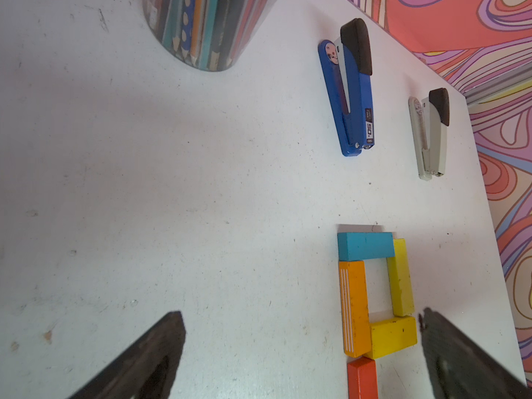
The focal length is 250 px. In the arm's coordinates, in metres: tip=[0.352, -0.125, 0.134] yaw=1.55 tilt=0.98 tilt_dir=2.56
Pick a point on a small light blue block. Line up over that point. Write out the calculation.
Small light blue block: at (359, 246)
Going straight down, the gripper lands at: (201, 300)
Gap right in the image ≈ 0.161 m
Gap up in the image ≈ 0.044 m
Image right, in the arm's axes = (cos(yaw), sin(yaw)) = (cos(1.55), sin(1.55)) = (0.021, 1.000)
Image up, in the arm's axes = (-sin(yaw), cos(yaw)) = (-1.000, 0.021)
Move = gap right * image right + gap up * image up = 0.161 * (0.021, 1.000) + 0.044 * (-1.000, 0.021) = (-0.041, 0.162) m
New position = tip + move = (0.352, -0.125) + (-0.041, 0.162) = (0.311, 0.037) m
Distance to move = sqrt((-0.041)^2 + 0.162^2) = 0.167 m
Lined up already (within 0.02 m)? 0.167 >= 0.02, so no
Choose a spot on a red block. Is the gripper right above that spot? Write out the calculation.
Red block: at (361, 368)
Going straight down, the gripper lands at: (201, 300)
Gap right in the image ≈ 0.165 m
Gap up in the image ≈ -0.070 m
Image right, in the arm's axes = (cos(yaw), sin(yaw)) = (cos(1.55), sin(1.55)) = (0.021, 1.000)
Image up, in the arm's axes = (-sin(yaw), cos(yaw)) = (-1.000, 0.021)
Move = gap right * image right + gap up * image up = 0.165 * (0.021, 1.000) + (-0.070) * (-1.000, 0.021) = (0.073, 0.164) m
New position = tip + move = (0.352, -0.125) + (0.073, 0.164) = (0.425, 0.039) m
Distance to move = sqrt(0.073^2 + 0.164^2) = 0.180 m
Lined up (within 0.02 m)? 0.180 >= 0.02, so no
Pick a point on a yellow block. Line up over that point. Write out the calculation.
Yellow block: at (398, 267)
Going straight down, the gripper lands at: (201, 300)
Gap right in the image ≈ 0.239 m
Gap up in the image ≈ 0.024 m
Image right, in the arm's axes = (cos(yaw), sin(yaw)) = (cos(1.55), sin(1.55)) = (0.021, 1.000)
Image up, in the arm's axes = (-sin(yaw), cos(yaw)) = (-1.000, 0.021)
Move = gap right * image right + gap up * image up = 0.239 * (0.021, 1.000) + 0.024 * (-1.000, 0.021) = (-0.019, 0.240) m
New position = tip + move = (0.352, -0.125) + (-0.019, 0.240) = (0.333, 0.115) m
Distance to move = sqrt((-0.019)^2 + 0.240^2) = 0.241 m
Lined up already (within 0.02 m)? 0.241 >= 0.02, so no
